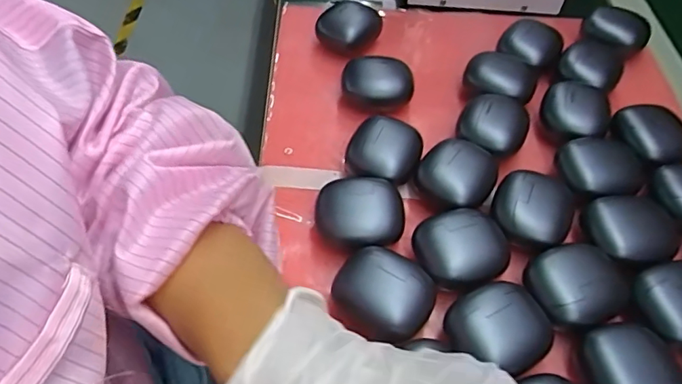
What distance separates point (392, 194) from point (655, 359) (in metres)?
0.172

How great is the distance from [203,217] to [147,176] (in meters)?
0.030

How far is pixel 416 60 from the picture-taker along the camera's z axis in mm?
499

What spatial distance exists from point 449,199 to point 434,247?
0.045 meters

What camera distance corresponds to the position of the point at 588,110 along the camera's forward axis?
397 millimetres

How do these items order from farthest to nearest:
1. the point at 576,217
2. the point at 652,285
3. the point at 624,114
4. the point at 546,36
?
the point at 546,36 > the point at 624,114 > the point at 576,217 > the point at 652,285

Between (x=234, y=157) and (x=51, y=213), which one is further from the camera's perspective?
(x=234, y=157)

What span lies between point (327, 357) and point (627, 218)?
9.50 inches

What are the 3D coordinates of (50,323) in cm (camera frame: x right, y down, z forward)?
(-8.9, 4.0, 15.9)

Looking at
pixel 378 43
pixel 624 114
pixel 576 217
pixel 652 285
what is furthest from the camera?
pixel 378 43

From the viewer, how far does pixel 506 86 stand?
412 mm

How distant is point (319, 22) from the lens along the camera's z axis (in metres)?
0.459

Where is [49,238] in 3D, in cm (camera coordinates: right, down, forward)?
(-9.0, 1.4, 15.9)

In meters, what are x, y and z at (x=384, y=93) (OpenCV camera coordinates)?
(0.034, -0.077, 0.408)

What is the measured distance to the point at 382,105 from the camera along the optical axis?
1.364ft

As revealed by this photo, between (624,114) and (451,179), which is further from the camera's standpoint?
(624,114)

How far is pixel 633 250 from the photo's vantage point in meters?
0.328

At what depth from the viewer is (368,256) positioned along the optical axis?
12.12 inches

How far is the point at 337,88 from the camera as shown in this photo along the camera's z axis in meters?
0.444

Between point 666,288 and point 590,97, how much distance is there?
0.163m

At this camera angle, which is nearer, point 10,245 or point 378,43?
point 10,245

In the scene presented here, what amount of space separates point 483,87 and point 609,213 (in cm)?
13.7

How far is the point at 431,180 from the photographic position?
0.355m
